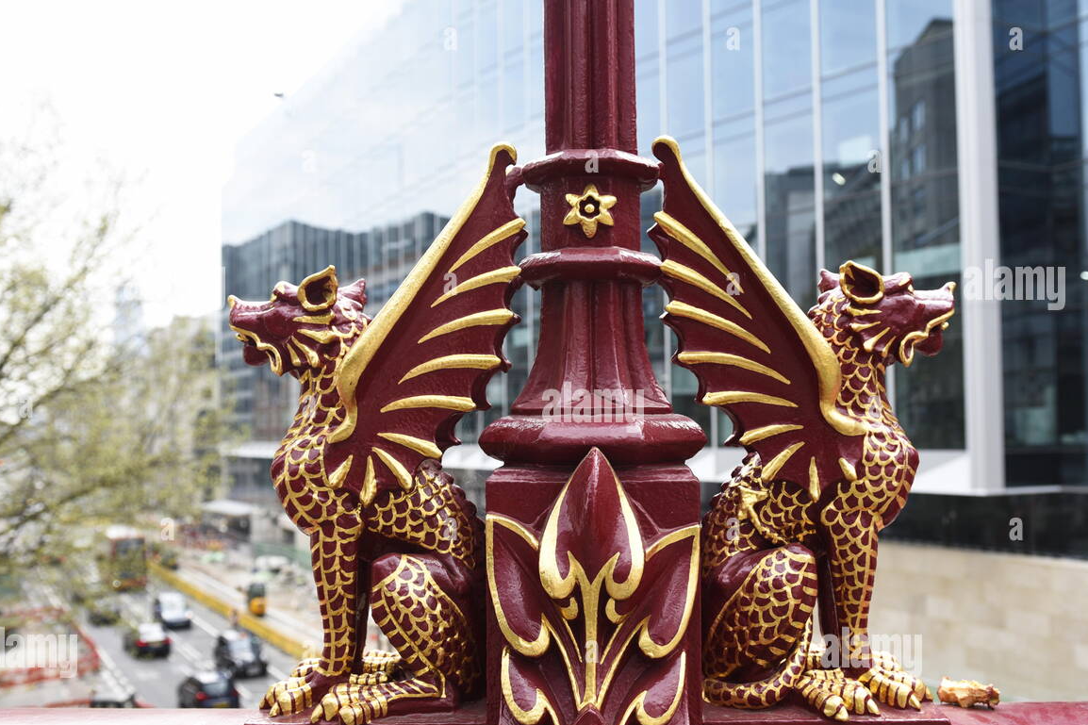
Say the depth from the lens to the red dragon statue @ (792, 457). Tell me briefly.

About 1.39 metres from the camera.

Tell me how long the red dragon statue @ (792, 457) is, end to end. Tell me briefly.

0.80 metres or so.

